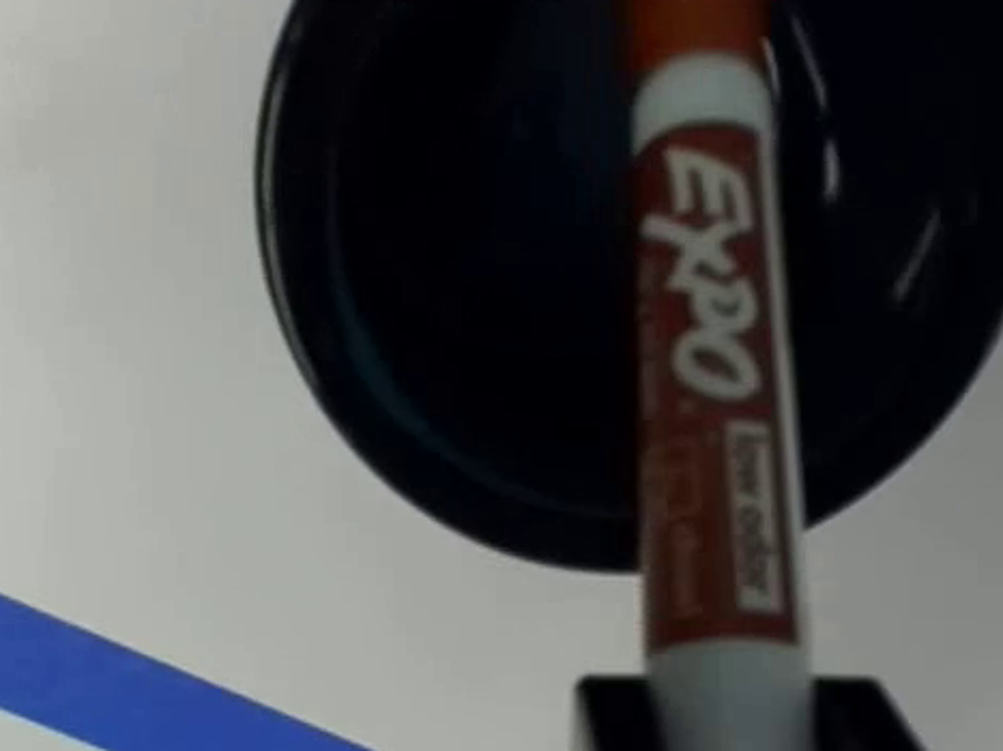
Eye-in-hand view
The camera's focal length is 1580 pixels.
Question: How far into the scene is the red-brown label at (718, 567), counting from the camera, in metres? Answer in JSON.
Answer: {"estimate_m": 0.168}

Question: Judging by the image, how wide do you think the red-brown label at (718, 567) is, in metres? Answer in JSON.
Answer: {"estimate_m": 0.016}

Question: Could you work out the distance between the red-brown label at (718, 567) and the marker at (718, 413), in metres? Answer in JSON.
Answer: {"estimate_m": 0.019}

